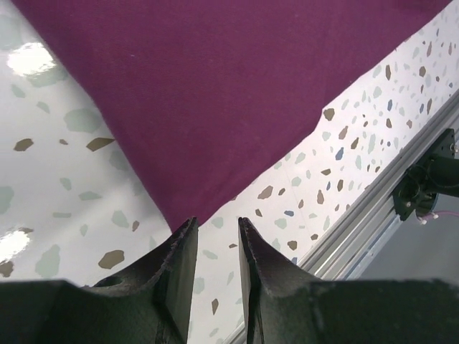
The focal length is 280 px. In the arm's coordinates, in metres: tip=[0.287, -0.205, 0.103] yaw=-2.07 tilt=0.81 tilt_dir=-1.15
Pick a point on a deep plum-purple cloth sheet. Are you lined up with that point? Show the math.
Deep plum-purple cloth sheet: at (206, 89)
Where the gripper would land if lowered straight down: (173, 190)
Error right in the image ~ 0.027 m
Error up in the image ~ 0.072 m
Image right, in the arm's axes = (cos(yaw), sin(yaw)) = (cos(-2.07), sin(-2.07)) = (-0.479, -0.878)
Image up, in the arm's axes = (-sin(yaw), cos(yaw)) = (0.878, -0.479)
Move = error right * image right + error up * image up = 0.027 * (-0.479, -0.878) + 0.072 * (0.878, -0.479) = (0.050, -0.058) m
Target = tip + move = (0.287, -0.205) + (0.050, -0.058) = (0.337, -0.263) m
Distance to move = sqrt(0.050**2 + (-0.058)**2) = 0.077 m
Lined up (within 0.02 m)? 0.077 >= 0.02, so no
